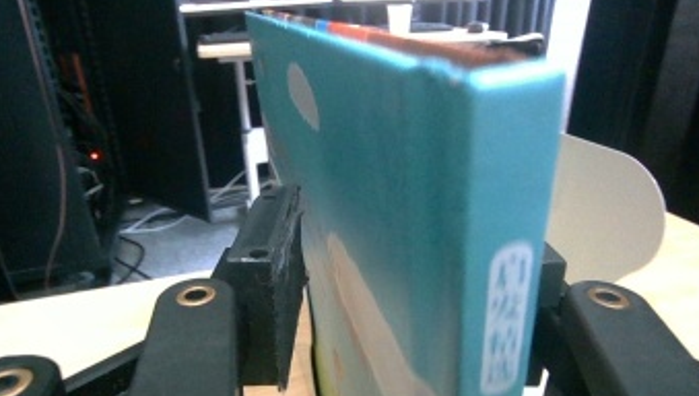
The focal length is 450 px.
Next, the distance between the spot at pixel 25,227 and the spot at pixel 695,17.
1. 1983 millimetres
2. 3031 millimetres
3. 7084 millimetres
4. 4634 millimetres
1.
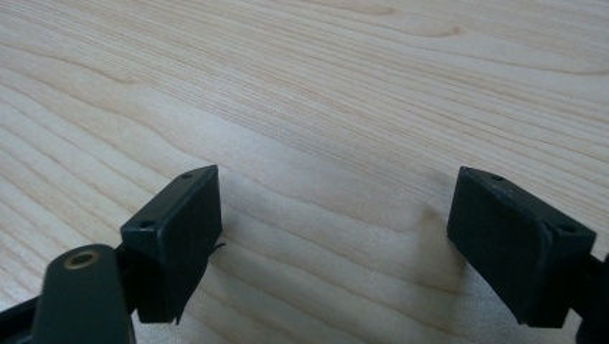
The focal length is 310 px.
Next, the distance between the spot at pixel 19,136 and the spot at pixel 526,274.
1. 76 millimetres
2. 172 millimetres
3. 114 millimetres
2.
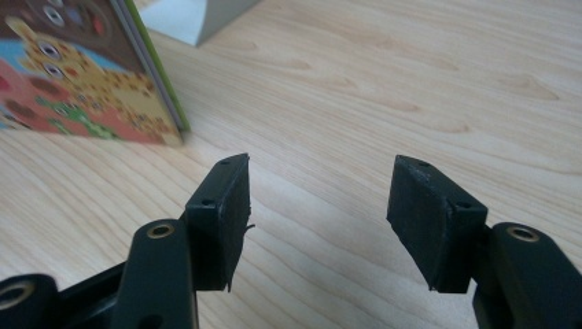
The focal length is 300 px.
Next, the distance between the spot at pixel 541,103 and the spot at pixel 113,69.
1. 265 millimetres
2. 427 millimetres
1.
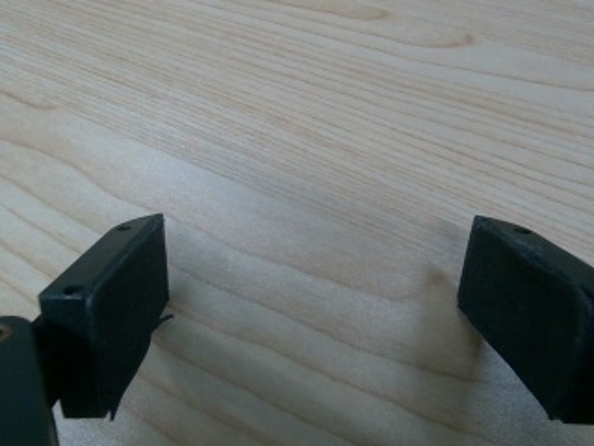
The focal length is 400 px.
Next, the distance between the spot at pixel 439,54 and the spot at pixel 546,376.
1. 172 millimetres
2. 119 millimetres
2.
